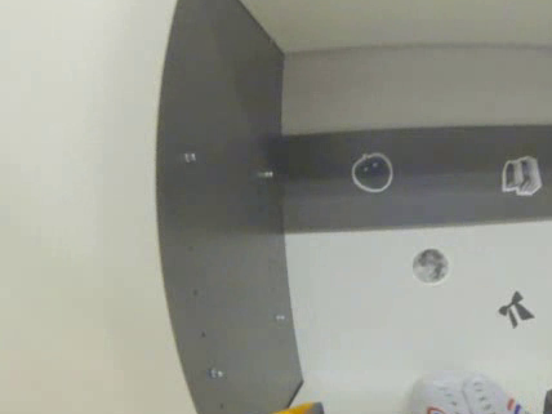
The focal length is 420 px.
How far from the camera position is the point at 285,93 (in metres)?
0.456

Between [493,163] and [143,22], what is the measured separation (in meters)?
0.369

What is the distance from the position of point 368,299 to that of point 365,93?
0.849 ft

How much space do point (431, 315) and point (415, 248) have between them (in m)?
0.090

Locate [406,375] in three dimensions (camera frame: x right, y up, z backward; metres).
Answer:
(0.137, -0.225, -0.426)

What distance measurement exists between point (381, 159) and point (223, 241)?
210 millimetres

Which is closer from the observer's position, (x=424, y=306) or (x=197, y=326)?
(x=197, y=326)

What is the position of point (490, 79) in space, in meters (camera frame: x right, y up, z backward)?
(0.230, 0.166, -0.394)

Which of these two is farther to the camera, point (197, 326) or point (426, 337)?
point (426, 337)

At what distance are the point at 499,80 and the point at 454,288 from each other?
0.274 metres

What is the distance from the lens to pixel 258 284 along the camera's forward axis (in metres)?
0.361

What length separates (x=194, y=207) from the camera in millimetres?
265

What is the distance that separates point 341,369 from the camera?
445 millimetres

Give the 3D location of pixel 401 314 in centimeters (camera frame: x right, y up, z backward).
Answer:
(13.3, -13.6, -42.8)

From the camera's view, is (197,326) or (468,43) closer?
(197,326)

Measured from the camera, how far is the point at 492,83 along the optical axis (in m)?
0.394

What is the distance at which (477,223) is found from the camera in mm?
398

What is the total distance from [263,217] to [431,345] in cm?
24.8

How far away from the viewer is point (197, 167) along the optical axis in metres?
0.273

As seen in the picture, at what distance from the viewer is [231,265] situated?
311mm

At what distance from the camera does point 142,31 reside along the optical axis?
0.199m
